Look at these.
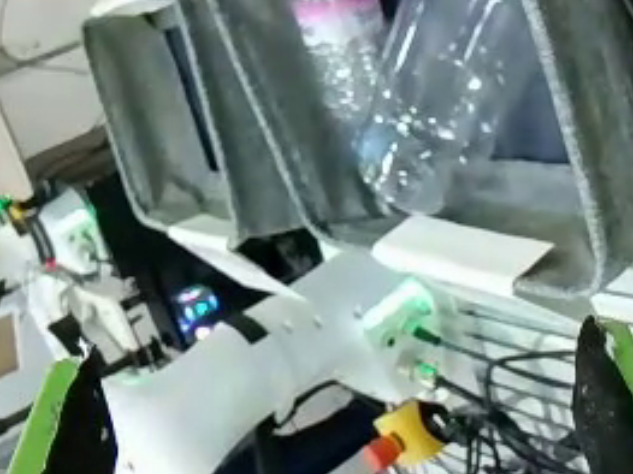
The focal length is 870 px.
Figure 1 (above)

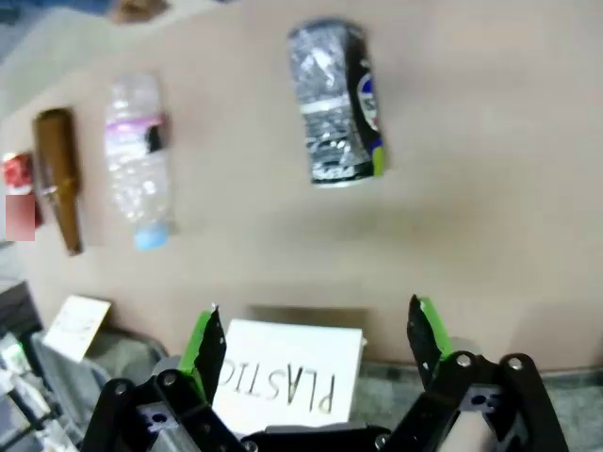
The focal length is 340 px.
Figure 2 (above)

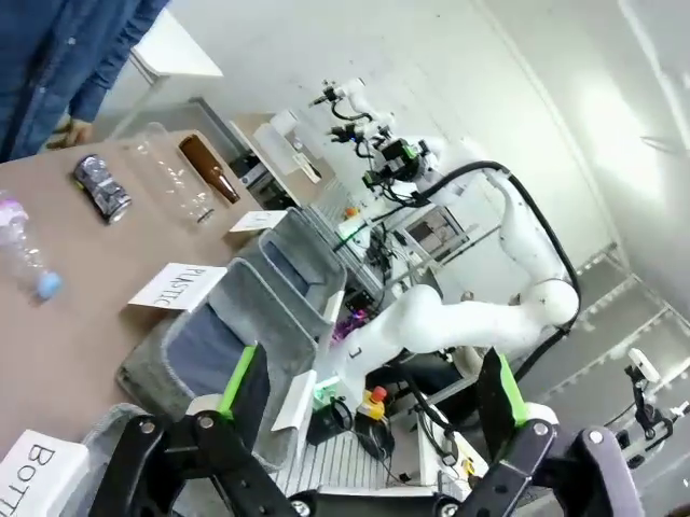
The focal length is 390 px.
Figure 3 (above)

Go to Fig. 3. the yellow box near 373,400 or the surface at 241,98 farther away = The surface at 241,98
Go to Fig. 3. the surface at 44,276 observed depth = 0.355m
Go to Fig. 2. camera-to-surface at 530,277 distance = 0.225m
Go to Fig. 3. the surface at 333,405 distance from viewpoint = 0.895m
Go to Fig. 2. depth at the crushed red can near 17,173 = 0.401m
